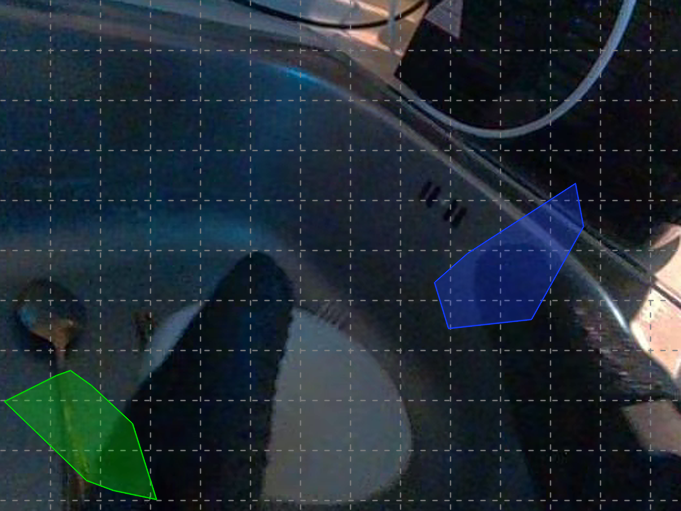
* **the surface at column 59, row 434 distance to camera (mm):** 295
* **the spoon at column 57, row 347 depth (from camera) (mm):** 328
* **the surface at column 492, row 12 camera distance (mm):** 434
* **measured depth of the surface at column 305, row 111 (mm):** 440
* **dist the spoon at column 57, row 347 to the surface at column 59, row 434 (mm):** 57
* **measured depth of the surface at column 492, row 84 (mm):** 450
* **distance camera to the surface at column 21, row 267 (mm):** 357
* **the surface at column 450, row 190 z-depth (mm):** 406
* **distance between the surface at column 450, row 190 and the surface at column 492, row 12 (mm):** 162
